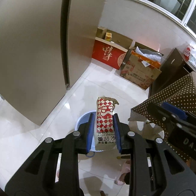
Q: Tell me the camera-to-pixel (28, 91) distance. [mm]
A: About 381 mm
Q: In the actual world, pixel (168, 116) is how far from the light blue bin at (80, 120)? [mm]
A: About 498 mm
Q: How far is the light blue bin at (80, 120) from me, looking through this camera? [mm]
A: About 535 mm
